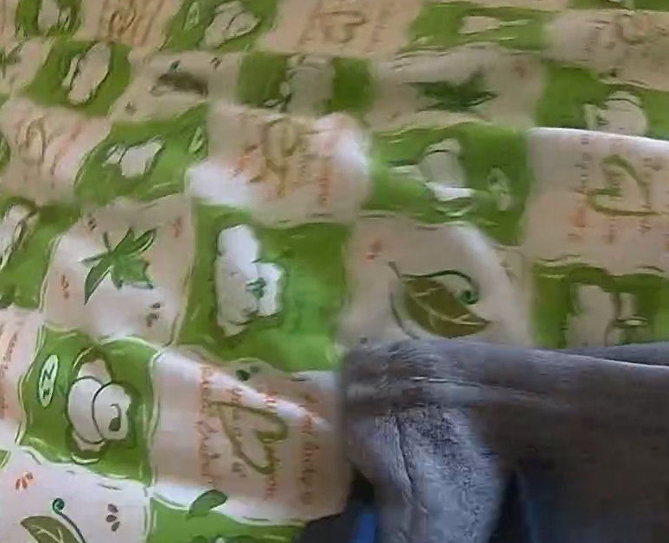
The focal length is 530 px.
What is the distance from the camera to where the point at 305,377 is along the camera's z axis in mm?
127

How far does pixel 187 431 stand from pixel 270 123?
8.8cm

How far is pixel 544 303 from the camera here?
0.12m

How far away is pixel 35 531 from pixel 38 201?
10.5 cm

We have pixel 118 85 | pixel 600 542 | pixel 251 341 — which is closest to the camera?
pixel 600 542

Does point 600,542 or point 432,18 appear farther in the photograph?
point 432,18

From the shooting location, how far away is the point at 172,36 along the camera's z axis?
7.26 inches

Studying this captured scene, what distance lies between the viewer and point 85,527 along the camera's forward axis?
118 mm

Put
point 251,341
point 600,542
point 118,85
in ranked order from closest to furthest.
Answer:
point 600,542 → point 251,341 → point 118,85

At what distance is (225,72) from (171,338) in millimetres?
90

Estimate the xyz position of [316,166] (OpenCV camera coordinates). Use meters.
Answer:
(-0.005, -0.029, 0.144)

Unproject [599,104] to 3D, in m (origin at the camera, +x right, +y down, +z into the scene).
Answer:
(0.075, -0.052, 0.137)

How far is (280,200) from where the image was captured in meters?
0.14

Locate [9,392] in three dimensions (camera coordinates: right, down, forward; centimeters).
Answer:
(-10.1, 3.2, 13.6)

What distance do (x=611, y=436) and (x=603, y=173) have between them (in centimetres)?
6.9

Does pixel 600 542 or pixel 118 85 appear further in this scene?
pixel 118 85

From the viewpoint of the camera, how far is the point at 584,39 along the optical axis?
0.14 metres

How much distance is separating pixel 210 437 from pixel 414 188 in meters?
0.08

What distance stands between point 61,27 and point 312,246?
6.68 inches

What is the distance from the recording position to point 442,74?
0.15m

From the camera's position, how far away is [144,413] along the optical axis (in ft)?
0.42

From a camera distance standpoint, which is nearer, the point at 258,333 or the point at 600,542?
the point at 600,542

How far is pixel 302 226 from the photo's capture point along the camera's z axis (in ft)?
0.46
